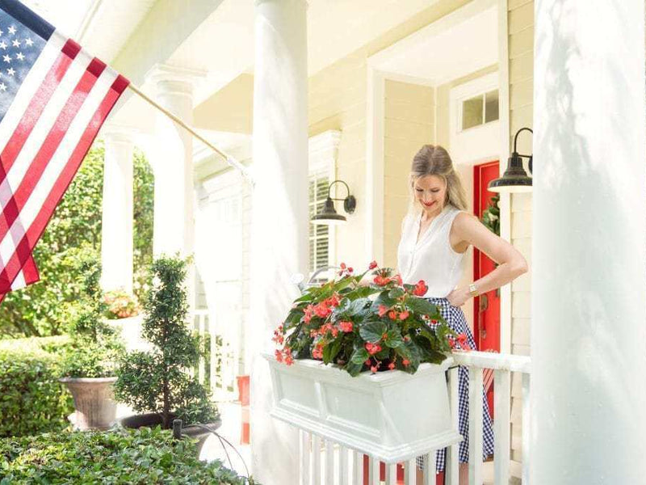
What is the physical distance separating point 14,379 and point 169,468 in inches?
126

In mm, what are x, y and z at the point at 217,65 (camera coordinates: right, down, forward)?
(-878, -1477, 5760)

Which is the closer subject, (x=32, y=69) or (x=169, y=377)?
(x=32, y=69)

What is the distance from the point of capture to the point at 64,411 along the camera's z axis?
5305mm

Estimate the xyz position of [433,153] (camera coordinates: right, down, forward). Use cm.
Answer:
(43, -34, 268)

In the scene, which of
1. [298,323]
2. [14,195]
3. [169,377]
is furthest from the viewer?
[169,377]

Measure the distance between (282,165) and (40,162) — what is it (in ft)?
3.73

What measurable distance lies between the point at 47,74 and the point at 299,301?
1702 millimetres

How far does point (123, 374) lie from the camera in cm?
407

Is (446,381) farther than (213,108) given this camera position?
No

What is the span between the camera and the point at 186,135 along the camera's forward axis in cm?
584

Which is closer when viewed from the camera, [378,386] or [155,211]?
[378,386]

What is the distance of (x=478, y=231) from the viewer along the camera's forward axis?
2.53 meters

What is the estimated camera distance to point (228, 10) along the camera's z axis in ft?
15.0

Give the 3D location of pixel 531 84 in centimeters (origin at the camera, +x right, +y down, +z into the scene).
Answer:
(129, -97, 428)

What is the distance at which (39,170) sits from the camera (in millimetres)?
3128

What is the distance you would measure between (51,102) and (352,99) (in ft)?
12.0

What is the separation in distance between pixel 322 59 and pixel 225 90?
243cm

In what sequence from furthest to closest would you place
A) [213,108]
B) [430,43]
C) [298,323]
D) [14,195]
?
[213,108]
[430,43]
[14,195]
[298,323]

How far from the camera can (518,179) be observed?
13.4 ft

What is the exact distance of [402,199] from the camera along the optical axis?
6.09 m

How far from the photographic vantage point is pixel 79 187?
12.1 metres

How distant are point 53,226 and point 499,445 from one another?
10847 mm
